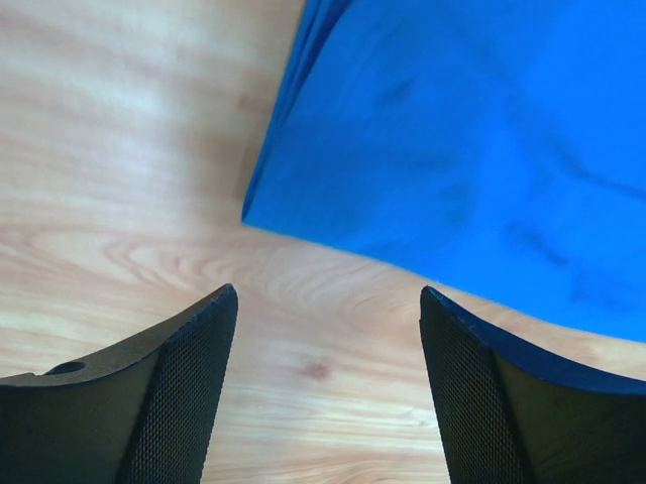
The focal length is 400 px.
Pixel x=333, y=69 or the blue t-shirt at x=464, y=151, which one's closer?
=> pixel x=333, y=69
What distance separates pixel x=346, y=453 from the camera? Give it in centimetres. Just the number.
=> 28.0
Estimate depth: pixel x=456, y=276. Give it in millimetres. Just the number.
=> 224
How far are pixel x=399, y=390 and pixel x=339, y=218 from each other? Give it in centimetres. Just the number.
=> 13.6
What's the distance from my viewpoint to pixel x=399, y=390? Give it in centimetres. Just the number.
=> 26.0
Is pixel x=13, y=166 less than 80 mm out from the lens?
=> No.
